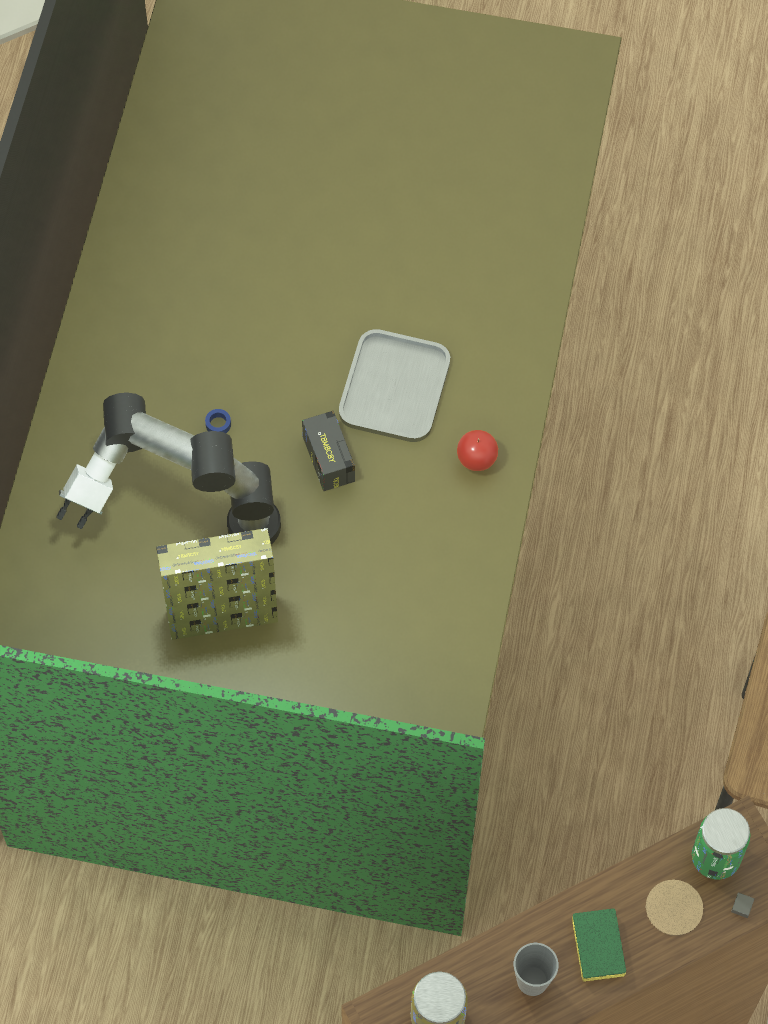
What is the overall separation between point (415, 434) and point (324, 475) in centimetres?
21.0

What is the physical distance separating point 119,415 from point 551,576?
1458 millimetres

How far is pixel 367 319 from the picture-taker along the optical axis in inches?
200.07

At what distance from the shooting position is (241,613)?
4.735 metres

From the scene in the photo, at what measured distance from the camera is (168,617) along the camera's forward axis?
4691 mm

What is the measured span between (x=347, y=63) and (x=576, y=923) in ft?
6.426

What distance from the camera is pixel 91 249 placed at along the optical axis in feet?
16.885

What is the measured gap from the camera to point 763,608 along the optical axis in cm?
580.3

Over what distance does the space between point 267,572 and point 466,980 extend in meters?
0.816

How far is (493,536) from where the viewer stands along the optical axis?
4.880 m

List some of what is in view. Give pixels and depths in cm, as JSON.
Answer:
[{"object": "box", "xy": [218, 583], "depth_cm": 460.1}]

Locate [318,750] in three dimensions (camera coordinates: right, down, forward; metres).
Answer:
(-0.116, 0.423, 4.648)

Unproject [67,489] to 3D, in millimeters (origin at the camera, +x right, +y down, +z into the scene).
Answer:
(-574, -41, 4746)

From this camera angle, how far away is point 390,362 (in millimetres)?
5037

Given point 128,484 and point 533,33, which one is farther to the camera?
point 533,33

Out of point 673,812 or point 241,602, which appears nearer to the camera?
point 241,602

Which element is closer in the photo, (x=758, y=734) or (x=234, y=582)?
(x=234, y=582)

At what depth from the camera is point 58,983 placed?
5.420 metres
